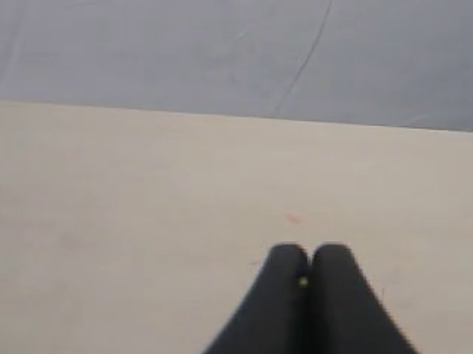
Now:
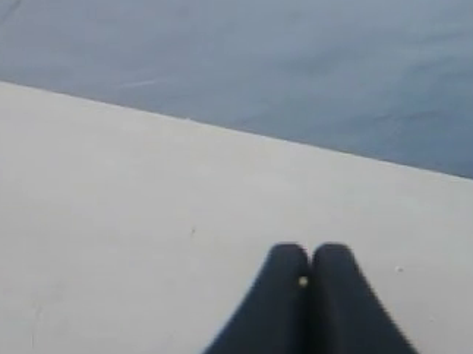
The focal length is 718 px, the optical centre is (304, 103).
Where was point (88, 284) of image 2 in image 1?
[418, 267]
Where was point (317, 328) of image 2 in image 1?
on the gripper
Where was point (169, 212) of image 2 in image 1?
out of view
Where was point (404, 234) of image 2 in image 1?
out of view
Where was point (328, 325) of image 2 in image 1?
on the gripper
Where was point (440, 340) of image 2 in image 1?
out of view
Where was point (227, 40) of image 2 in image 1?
out of view
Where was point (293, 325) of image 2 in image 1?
on the gripper
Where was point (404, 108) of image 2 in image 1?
out of view
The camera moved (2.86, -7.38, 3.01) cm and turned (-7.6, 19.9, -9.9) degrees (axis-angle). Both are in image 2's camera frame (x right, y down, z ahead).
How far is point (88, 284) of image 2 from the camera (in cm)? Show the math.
Match in image 1: (418, 267)
Lens distortion: small
With the camera's turn undone = (418, 267) rotated by (7.6, -19.9, 9.9) degrees = (146, 165)
Disparity in y = 165 − 284 = -119 px
Pixels from centre = 165 − 103 = 62 px
Depth = (focal length × move down − pixels from centre × move ahead) ÷ disparity = (718 × (-7.38) − 62 × 3.01) ÷ (-119) = (-5298.84 − 186.62) ÷ (-119) = -5485.46 ÷ (-119) = 46.1 cm
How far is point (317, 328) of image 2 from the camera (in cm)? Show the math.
Match in image 1: it moves with the camera, so can't triangulate
Estimated depth ≈ 9.6 cm
